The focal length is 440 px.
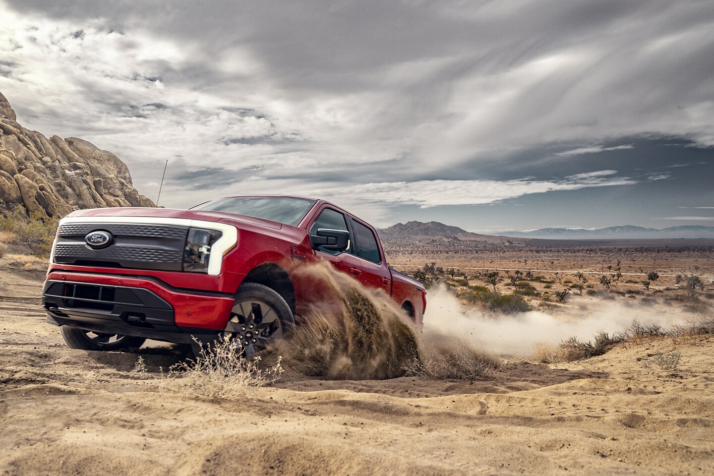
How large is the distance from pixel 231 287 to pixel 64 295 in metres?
1.51

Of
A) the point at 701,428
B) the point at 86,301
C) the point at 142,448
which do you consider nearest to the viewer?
the point at 142,448

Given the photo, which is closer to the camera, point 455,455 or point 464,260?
point 455,455

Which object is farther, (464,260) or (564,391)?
(464,260)

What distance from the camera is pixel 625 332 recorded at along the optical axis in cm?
1024

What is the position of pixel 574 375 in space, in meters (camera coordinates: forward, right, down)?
(5.94, 2.91, 1.84)

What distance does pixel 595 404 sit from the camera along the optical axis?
3.77 m

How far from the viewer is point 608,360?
24.7ft

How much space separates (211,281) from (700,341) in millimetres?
8380

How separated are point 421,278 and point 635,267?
39.4 meters

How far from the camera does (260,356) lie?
13.3ft

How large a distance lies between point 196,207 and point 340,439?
13.1ft

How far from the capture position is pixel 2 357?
3826 mm

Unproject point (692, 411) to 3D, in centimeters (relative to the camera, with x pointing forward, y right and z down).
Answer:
(345, 261, 135)

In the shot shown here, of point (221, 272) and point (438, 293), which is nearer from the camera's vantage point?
point (221, 272)

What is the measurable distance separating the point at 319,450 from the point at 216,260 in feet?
6.32

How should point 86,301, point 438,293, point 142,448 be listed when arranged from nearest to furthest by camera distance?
point 142,448 < point 86,301 < point 438,293

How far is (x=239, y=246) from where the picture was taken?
3.78 meters

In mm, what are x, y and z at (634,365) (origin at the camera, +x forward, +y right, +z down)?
(6281, 3929, 1805)

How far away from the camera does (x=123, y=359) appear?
434 cm

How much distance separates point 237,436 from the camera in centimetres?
230

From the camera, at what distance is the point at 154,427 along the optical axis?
2434mm

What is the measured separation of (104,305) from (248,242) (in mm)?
1258
